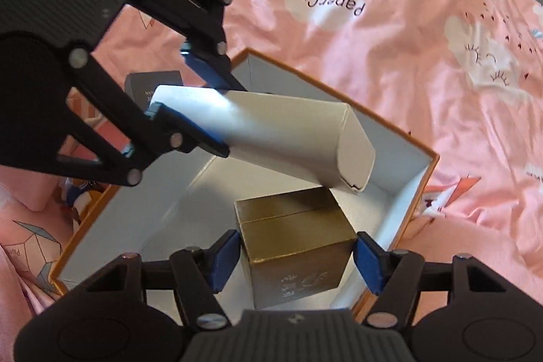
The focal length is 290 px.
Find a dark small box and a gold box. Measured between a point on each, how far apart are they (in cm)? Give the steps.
Dark small box: at (140, 85), depth ≈ 28.9 cm
Gold box: at (299, 237), depth ≈ 13.2 cm
Difference across the image ≈ 22.1 cm
Depth difference = 28.9 - 13.2 = 15.7 cm
Distance = √(difference across the image² + depth difference²) = √(22.1² + 15.7²) = 27.1 cm
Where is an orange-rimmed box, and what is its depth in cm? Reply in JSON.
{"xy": [181, 205], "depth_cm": 32.3}
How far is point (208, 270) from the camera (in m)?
0.096
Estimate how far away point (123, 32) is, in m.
0.345
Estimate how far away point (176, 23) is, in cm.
10.9
